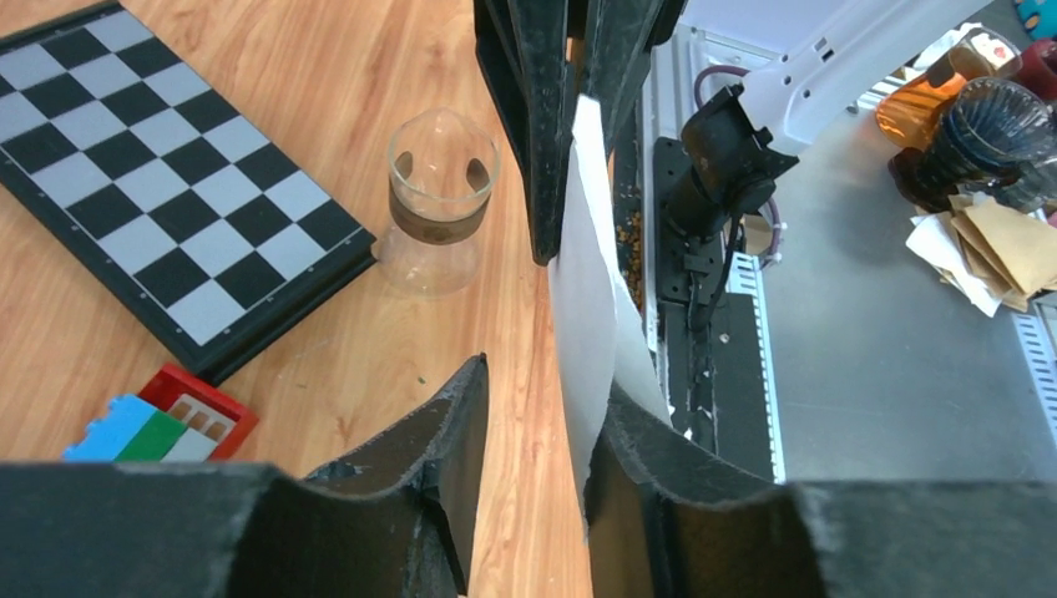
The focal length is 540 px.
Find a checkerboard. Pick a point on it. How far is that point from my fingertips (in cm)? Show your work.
Where the fingertips would meet: at (533, 367), depth ~ 14.9 cm
Checkerboard: at (215, 237), depth ~ 39.2 cm
Ahead = object depth - fingertip depth = 39.2 - 14.9 = 24.3 cm
Right of the fingertips ~ -23.5 cm
Down from the fingertips ~ -6.6 cm
Distance = sqrt(ahead**2 + right**2 + down**2) = sqrt(24.3**2 + (-23.5)**2 + (-6.6)**2) = 34.4 cm
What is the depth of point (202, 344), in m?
0.36
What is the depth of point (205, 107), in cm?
43.4
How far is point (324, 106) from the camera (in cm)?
51.0
